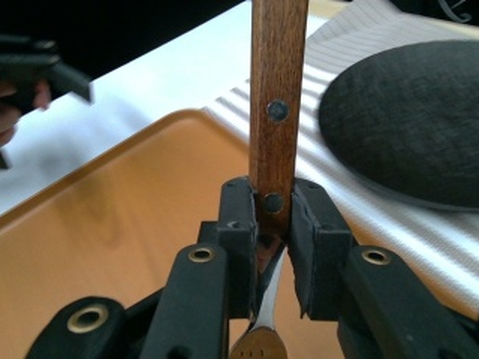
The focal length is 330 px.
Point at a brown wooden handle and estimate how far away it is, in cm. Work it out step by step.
Position in the image: (279, 15)
Edge pixels: (251, 115), (299, 119)
Size in the image = √((299 - 251)² + (119 - 115)²) = 48 px
True size ≈ 1.2 cm
Depth = focal length × true size / size in the image = 330 × 1.2 / 48 = 8.2 cm
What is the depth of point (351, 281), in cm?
6.5
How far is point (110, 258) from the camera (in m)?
0.258
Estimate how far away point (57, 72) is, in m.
0.291
